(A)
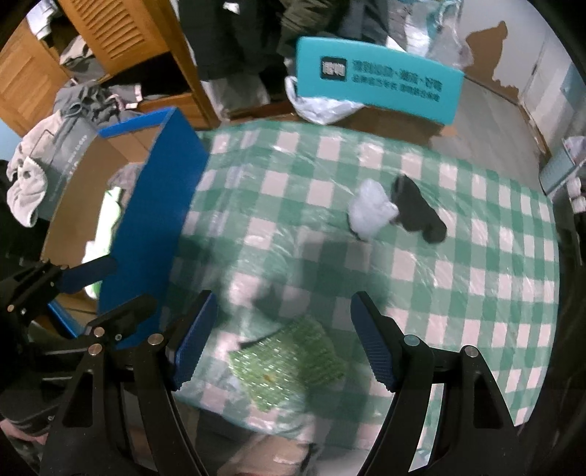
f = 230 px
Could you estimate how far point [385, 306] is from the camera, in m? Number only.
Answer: 0.232
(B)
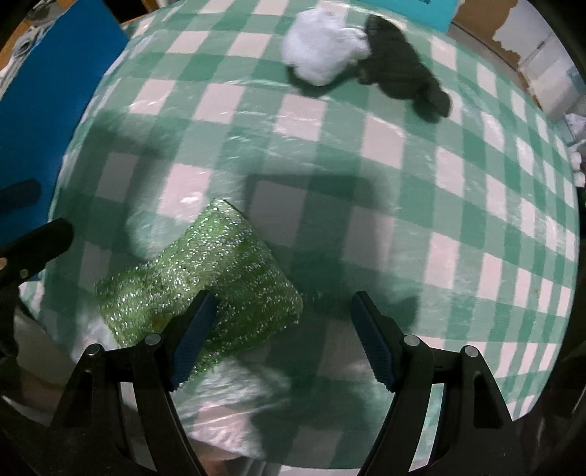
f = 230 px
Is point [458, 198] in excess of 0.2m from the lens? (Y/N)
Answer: N
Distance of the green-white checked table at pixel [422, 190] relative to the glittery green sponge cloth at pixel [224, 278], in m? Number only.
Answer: 0.138
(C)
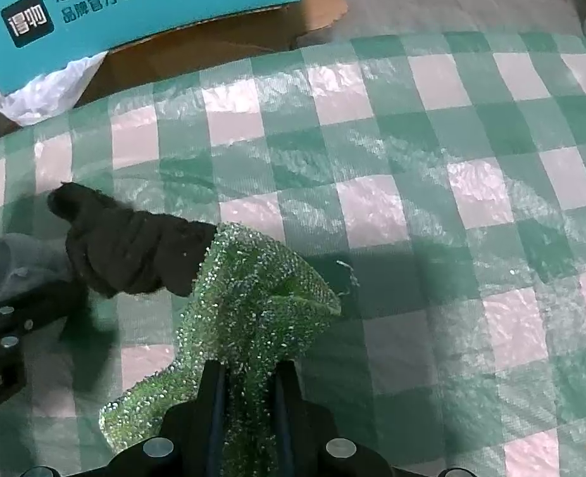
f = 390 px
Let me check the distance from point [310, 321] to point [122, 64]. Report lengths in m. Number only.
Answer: 0.376
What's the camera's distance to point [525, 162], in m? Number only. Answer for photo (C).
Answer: 0.186
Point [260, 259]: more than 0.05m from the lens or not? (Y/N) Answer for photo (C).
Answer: Y
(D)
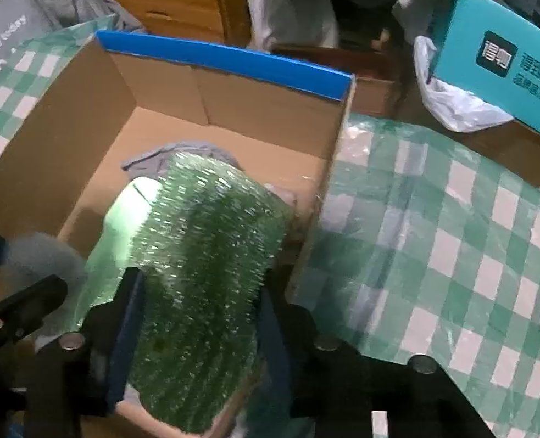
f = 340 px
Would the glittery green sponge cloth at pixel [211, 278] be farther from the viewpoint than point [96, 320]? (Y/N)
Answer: Y
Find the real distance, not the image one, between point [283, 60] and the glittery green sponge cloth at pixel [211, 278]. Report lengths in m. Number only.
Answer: 0.154
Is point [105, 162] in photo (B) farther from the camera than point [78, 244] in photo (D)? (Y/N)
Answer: N
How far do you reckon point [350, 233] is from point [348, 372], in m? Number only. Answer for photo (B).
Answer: 0.084
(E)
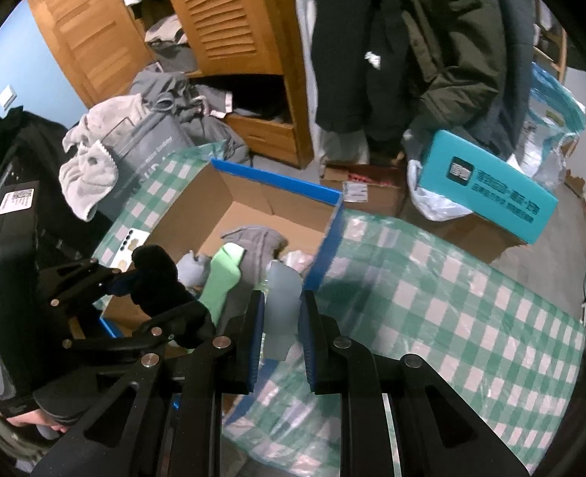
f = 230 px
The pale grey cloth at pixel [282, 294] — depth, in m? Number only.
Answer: 0.124
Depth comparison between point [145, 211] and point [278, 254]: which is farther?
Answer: point [145, 211]
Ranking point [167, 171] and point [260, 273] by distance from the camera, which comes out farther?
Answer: point [167, 171]
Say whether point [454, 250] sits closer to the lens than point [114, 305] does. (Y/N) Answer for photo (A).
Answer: N
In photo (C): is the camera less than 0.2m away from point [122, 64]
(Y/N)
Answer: N
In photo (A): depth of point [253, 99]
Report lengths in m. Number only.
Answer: 0.706
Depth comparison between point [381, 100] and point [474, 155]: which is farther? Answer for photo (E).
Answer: point [381, 100]
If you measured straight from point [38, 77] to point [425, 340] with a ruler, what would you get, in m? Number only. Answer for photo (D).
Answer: 0.552
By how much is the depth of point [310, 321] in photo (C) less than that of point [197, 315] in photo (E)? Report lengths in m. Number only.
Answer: 0.032
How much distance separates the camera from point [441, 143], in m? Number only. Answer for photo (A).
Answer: 0.690
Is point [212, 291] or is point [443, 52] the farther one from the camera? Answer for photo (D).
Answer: point [443, 52]
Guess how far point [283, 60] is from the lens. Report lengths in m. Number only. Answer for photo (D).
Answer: 0.208
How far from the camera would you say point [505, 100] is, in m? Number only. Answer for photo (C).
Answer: 0.197
